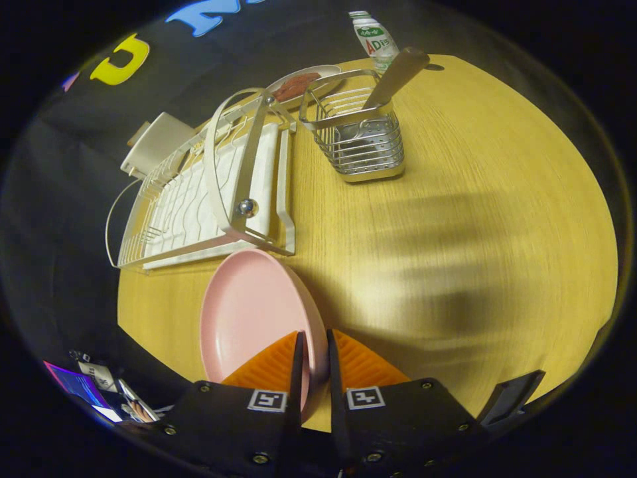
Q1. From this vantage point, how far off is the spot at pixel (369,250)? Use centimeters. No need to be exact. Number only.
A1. 19

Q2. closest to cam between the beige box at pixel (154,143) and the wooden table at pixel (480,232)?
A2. wooden table

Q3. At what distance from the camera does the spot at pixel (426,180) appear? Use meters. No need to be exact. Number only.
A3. 0.19

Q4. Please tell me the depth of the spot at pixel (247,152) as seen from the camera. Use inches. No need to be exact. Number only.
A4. 7

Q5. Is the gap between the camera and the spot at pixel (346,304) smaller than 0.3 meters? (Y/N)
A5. Y

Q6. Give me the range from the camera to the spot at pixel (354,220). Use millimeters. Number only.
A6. 204

